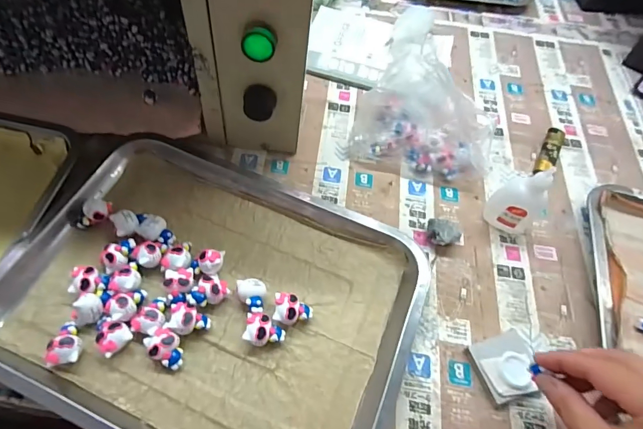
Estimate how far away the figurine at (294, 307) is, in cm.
34.3
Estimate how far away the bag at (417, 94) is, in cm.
42.0
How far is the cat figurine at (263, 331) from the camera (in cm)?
33.2
